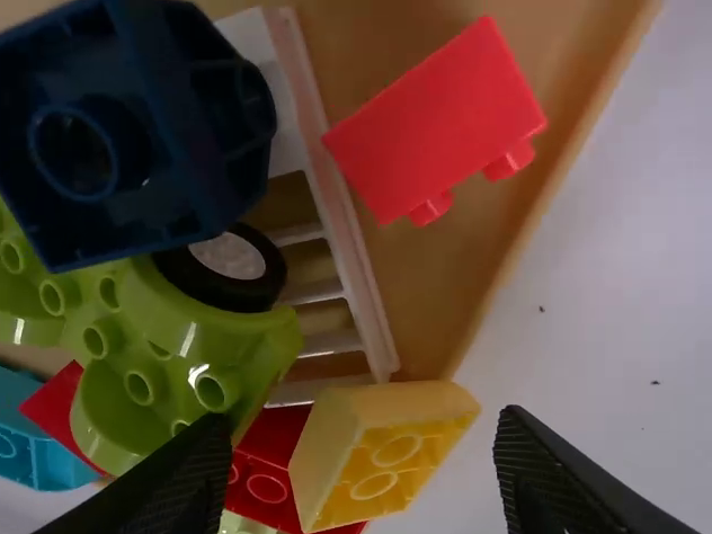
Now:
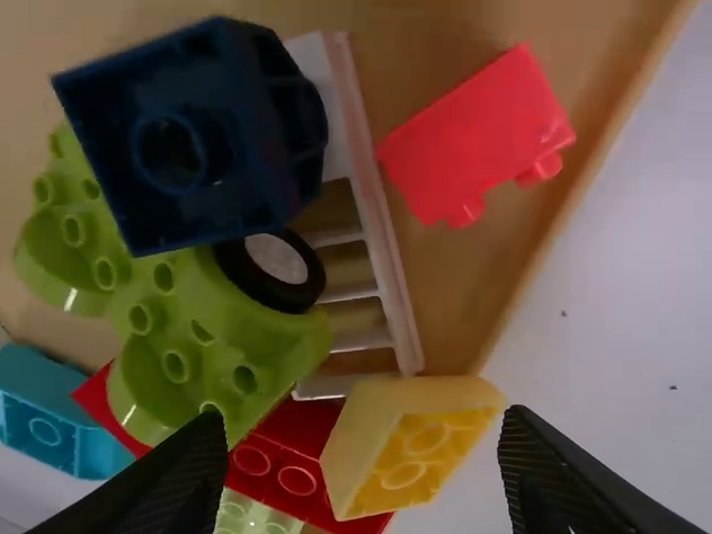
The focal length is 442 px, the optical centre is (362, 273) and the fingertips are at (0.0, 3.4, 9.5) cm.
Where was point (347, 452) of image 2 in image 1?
[311, 465]
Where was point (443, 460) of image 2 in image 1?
[417, 468]
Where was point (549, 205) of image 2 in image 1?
[523, 196]
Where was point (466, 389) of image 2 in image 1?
[438, 395]
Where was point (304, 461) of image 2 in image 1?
[272, 469]
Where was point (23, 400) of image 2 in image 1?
out of view
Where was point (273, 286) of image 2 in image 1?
[226, 286]
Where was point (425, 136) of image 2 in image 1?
[379, 125]
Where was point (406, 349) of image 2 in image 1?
[377, 350]
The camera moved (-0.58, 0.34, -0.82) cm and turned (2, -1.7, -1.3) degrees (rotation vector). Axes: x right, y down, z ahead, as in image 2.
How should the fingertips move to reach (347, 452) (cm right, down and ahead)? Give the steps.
Match in image 1: (311, 465)
Lens distortion: small
With the camera's turn undone = (311, 465) rotated by (-2, 1.7, 1.3) degrees = (319, 482)
Shift in y = 482 - 452 = 30 px
Pixels from centre = 482 - 273 = 209 px
Depth = (focal length * move down - pixels from centre * move ahead) / shift = (442 * 0.34 - 209 * (-0.82)) / 30 = (150.28 - (-171.38)) / 30 = 321.66 / 30 = 10.7 cm
Right of the camera = (x - centre x) * depth / focal length = (347 - 362) * 10.7 / 442 = -0.4 cm
Down from the camera = (y - centre y) * depth / focal length = (452 - 273) * 10.7 / 442 = 4.3 cm
From the fingertips = (right, down, depth) - fingertips = (-0.4, 4.3, 10.7) - (0.0, 3.4, 9.5) = (-0.4, 0.9, 1.2) cm
Between the fingers? maybe
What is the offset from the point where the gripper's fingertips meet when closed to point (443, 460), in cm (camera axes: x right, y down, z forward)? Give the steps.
Match in image 1: (417, 468)
Lens distortion: small
With the camera's turn undone = (417, 468) rotated by (-2, 1.7, 1.3) degrees = (427, 489)
Shift in y = 489 - 460 = 29 px
Pixels from centre = 489 - 273 = 216 px
Depth = (focal length * move down - pixels from centre * move ahead) / shift = (442 * 0.34 - 216 * (-0.82)) / 29 = (150.28 - (-177.12)) / 29 = 327.4 / 29 = 11.3 cm
Right of the camera = (x - centre x) * depth / focal length = (443 - 362) * 11.3 / 442 = 2.1 cm
Down from the camera = (y - centre y) * depth / focal length = (460 - 273) * 11.3 / 442 = 4.8 cm
From the fingertips = (right, down, depth) - fingertips = (2.1, 4.8, 11.3) - (0.0, 3.4, 9.5) = (2.1, 1.4, 1.8) cm
Between the fingers? no
